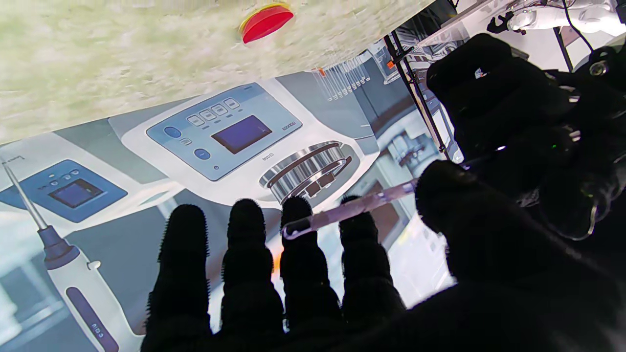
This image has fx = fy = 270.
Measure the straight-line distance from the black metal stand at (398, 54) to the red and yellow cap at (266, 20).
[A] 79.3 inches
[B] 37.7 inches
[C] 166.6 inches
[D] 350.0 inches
[B]
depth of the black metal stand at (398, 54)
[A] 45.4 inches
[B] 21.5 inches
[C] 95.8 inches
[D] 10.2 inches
[A]
